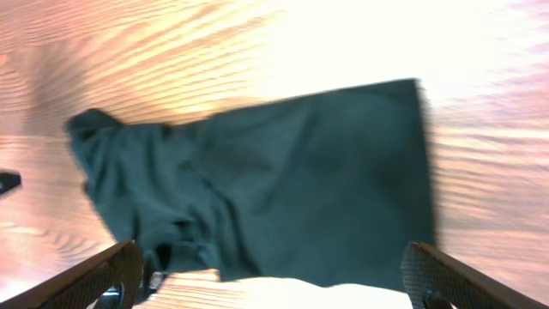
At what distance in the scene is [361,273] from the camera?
246 mm

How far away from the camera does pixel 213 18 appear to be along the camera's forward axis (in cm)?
26.8

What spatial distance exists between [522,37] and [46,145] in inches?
22.19

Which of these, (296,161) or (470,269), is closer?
(470,269)

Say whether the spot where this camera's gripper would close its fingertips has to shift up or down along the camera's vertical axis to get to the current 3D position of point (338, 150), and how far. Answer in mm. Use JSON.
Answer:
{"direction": "up", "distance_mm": 37}

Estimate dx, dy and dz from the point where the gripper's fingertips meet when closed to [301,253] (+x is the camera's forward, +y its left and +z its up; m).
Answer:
(0.164, -0.028, -0.058)

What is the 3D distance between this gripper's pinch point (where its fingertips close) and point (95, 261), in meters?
0.05

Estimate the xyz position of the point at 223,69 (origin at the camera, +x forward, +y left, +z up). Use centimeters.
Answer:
(27.4, 4.8, 8.3)

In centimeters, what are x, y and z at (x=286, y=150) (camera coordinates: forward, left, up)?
(25.6, -1.3, 0.2)

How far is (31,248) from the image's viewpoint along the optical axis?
1.639ft

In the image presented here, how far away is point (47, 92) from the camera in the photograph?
15.47 inches

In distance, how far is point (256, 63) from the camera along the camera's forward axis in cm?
25.9

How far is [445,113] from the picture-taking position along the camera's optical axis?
20.7cm

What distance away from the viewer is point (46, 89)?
393mm

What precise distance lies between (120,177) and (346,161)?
0.24 m

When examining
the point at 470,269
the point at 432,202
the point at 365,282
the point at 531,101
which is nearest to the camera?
the point at 470,269

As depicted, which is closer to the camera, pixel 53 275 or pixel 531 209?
pixel 531 209

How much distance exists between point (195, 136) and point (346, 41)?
0.17m

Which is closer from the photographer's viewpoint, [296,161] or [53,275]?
[296,161]

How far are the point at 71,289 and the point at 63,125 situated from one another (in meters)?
0.42

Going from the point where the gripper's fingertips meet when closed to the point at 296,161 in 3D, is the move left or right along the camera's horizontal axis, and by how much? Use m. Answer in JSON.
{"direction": "right", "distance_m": 0.022}

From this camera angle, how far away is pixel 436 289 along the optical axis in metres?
0.08

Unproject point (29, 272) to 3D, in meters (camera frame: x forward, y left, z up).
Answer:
(0.518, 0.455, -0.224)

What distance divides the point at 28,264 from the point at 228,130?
1.738 feet

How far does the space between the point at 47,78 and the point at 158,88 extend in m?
0.20

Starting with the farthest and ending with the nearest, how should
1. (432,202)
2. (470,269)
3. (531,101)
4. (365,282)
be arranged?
(365,282) > (432,202) > (531,101) > (470,269)

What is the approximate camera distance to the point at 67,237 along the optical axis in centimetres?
44.6
